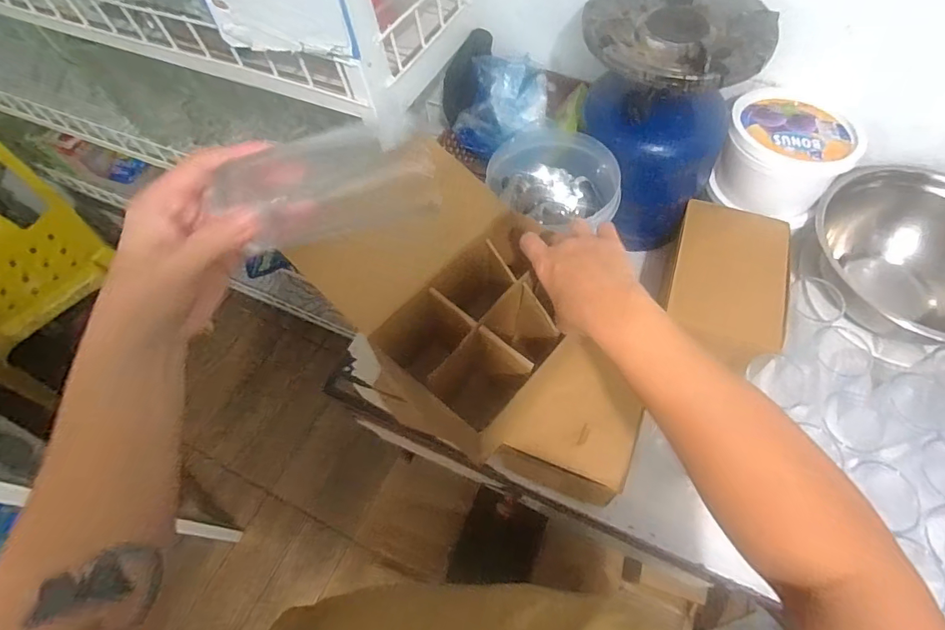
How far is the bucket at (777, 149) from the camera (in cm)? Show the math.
Endpoints: (730, 109), (864, 153)
Physical span ≈ 20.3 cm
Apparent span = √((864 − 730)² + (153 − 109)²) = 141 px
Focal length ≈ 490 px
Depth = focal length × physical span ÷ apparent span = 490 × 20.3 ÷ 141 = 70.5 cm
